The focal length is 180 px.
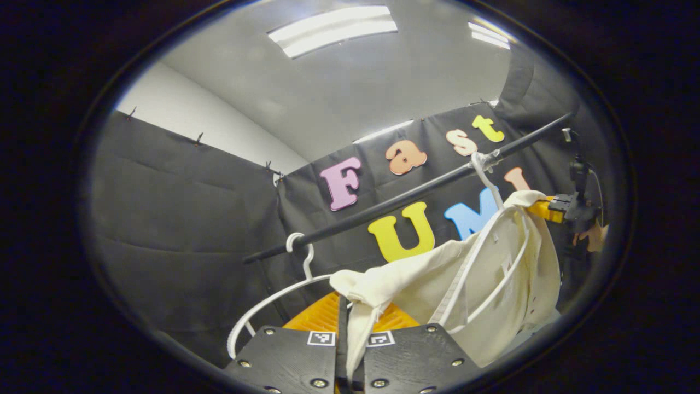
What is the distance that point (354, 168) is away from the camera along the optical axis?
3.675 feet

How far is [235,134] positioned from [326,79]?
3.994 ft

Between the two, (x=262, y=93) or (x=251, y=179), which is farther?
(x=262, y=93)

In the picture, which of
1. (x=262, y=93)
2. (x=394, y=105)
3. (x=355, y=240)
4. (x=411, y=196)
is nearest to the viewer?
(x=411, y=196)

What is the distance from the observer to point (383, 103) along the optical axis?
1.960m

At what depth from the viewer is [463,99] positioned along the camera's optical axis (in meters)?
1.734

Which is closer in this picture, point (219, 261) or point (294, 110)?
point (219, 261)

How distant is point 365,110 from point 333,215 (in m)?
1.817

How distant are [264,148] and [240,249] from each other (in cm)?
151.8

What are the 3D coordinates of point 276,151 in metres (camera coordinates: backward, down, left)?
(-2.058, -0.691, 0.943)

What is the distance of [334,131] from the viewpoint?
7.927 ft

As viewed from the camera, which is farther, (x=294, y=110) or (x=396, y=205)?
(x=294, y=110)

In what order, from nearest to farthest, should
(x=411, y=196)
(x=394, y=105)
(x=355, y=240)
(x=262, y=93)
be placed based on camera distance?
(x=411, y=196) → (x=355, y=240) → (x=262, y=93) → (x=394, y=105)

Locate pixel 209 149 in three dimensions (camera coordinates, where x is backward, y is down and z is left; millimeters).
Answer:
(-838, -369, 924)

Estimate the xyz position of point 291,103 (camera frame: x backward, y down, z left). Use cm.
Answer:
(-181.2, -134.6, 73.4)

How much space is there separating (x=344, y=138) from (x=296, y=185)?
1645 mm

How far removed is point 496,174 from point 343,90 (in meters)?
1.909

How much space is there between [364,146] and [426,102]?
64.00 inches

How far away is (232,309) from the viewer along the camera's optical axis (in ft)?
1.568

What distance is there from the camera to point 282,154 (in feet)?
7.052

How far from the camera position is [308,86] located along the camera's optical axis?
1618 mm

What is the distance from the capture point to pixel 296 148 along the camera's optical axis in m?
2.657

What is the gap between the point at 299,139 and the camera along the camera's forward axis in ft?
8.109
